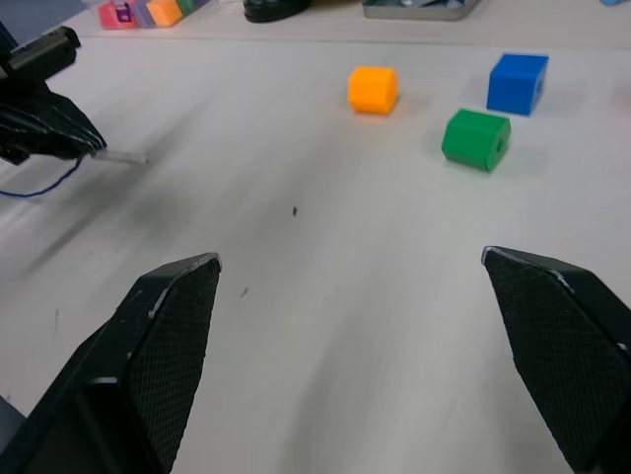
Input: If the green block seen at (476, 137) rolls and bumps the orange-yellow block seen at (373, 84), does the orange-yellow block seen at (373, 84) get pushed right or left as the camera sees it?
Output: left
Input: To set a sponge in the opposite half of the image from the small blue plastic cube seen at (518, 78), should the robot put it in the right or left half?
Output: left
Input: If a scanner bar swept this photo starting at its right side, which would it pass over sooner, the small blue plastic cube seen at (518, 78) or the orange-yellow block seen at (373, 84)?
Output: the small blue plastic cube
